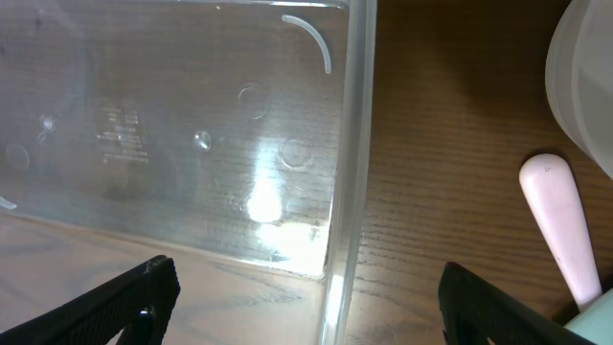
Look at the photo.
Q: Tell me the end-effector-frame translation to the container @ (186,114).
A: Left: 0.074 m, up: 0.023 m, forward: 0.118 m
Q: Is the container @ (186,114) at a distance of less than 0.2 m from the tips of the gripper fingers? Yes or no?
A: Yes
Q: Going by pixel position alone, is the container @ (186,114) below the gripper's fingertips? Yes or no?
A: No
